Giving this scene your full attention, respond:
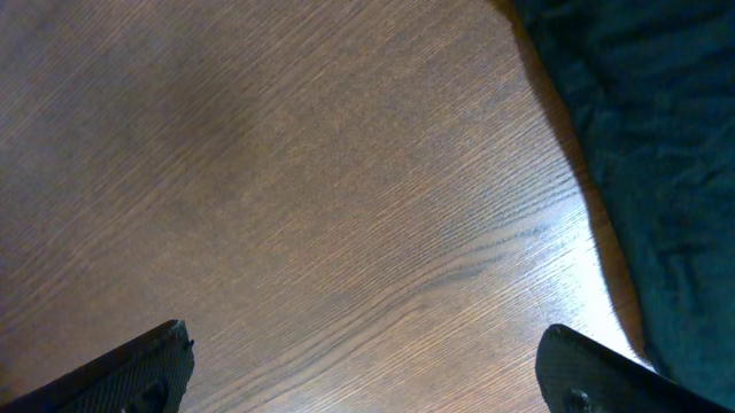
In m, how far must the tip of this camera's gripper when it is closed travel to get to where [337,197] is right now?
0.169

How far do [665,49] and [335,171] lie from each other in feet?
0.655

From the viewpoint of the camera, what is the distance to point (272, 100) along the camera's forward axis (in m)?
0.251

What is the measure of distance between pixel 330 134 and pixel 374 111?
34 millimetres

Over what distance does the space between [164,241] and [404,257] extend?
0.582ft

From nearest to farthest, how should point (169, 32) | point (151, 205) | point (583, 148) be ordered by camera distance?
point (583, 148), point (169, 32), point (151, 205)

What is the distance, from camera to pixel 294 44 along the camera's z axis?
9.60 inches

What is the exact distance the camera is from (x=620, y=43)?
0.199 meters

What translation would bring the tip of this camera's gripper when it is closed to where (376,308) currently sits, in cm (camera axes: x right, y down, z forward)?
(0.9, 3.9, 17.4)

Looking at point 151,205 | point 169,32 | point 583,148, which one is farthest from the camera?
point 151,205

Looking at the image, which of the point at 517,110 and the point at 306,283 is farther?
the point at 306,283

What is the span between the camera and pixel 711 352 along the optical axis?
23.4 cm

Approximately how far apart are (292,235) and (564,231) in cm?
18.6

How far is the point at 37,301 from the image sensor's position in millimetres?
295

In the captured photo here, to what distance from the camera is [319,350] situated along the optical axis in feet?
0.914

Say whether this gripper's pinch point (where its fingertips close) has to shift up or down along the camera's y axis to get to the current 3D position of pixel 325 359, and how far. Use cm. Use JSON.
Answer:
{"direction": "down", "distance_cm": 8.1}

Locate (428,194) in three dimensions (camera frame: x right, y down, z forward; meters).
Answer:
(0.044, -0.007, 0.252)

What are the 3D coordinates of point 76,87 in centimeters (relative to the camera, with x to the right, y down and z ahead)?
(-20.5, -8.4, 26.2)

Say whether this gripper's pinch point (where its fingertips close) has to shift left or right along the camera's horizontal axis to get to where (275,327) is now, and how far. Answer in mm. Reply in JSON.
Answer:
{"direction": "left", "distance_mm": 67}

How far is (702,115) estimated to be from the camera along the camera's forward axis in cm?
20.7

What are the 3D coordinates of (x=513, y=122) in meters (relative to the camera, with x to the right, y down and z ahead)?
(0.096, -0.053, 0.239)

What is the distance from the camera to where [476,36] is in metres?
0.233

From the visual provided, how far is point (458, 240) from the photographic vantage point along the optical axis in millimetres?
255

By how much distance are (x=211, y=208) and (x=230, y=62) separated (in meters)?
0.102

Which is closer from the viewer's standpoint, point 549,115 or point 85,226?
point 549,115

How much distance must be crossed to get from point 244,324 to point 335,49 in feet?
0.683
